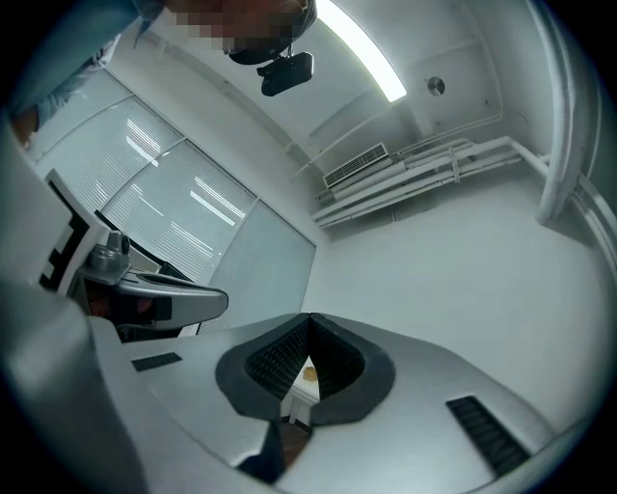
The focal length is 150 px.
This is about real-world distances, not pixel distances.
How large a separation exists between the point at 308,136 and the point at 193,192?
1.74 m

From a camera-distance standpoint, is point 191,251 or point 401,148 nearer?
point 191,251

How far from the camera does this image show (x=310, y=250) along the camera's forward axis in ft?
7.07

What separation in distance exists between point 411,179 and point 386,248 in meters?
0.92

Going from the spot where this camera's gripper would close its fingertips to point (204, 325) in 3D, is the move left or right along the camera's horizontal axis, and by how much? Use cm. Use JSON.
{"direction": "left", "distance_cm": 87.3}

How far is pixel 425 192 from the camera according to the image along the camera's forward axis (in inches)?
66.94

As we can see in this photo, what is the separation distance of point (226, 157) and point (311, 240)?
5.275 ft

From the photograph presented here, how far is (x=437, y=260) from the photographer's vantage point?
3.897 feet

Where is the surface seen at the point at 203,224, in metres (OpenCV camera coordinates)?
(-0.994, -0.137, 1.161)

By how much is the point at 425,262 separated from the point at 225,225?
2077 millimetres

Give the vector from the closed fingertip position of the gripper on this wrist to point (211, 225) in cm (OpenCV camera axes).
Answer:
(-94.0, -18.4, 111.1)

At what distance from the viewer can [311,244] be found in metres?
2.20

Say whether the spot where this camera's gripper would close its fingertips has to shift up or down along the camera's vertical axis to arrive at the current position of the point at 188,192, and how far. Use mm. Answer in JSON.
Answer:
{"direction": "up", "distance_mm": 494}

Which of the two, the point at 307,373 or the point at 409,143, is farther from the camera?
the point at 409,143

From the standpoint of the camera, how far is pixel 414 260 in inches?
54.32

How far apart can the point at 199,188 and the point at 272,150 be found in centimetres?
134.3

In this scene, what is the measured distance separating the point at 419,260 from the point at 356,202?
44.72 inches

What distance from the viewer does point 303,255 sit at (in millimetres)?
2008

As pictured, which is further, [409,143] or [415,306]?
[409,143]

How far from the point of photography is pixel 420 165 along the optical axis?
1.30 metres

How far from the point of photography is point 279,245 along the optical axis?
175.0cm

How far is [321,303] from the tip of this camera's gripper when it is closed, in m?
1.99

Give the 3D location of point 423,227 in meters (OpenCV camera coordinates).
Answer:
(1.340, -0.142, 1.482)

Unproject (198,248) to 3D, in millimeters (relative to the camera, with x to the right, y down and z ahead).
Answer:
(-989, 81, 1079)

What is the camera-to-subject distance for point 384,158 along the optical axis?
57.89 inches
